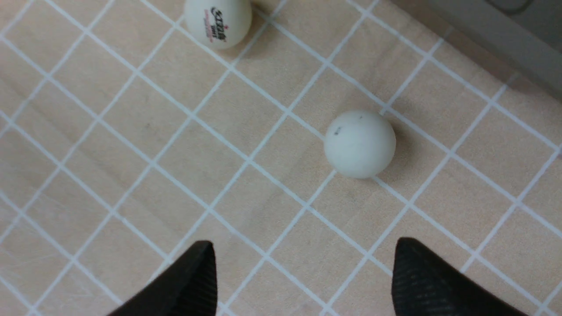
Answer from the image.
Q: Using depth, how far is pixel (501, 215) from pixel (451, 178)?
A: Looks like 3.5 cm.
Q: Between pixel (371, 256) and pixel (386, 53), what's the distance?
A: roughly 12.5 cm
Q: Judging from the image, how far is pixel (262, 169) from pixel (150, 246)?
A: It comes to 8.5 cm.
